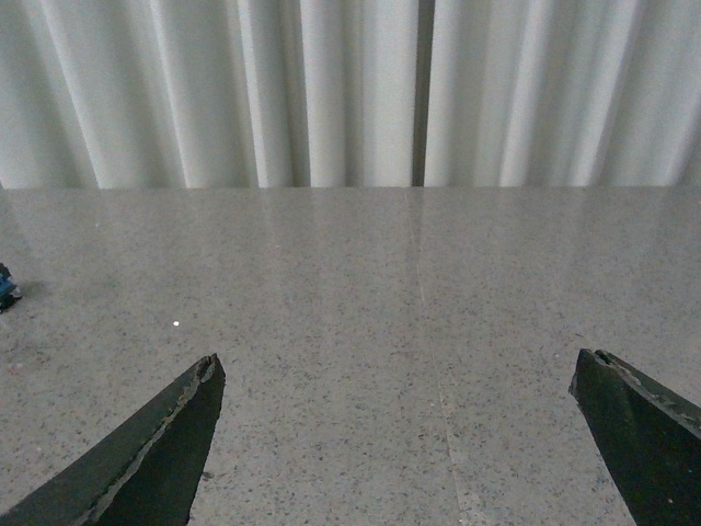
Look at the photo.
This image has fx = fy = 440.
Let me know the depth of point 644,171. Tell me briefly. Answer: From the viewpoint of this photo, point 644,171 is 667 mm away.
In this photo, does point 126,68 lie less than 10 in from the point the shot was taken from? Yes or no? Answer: No
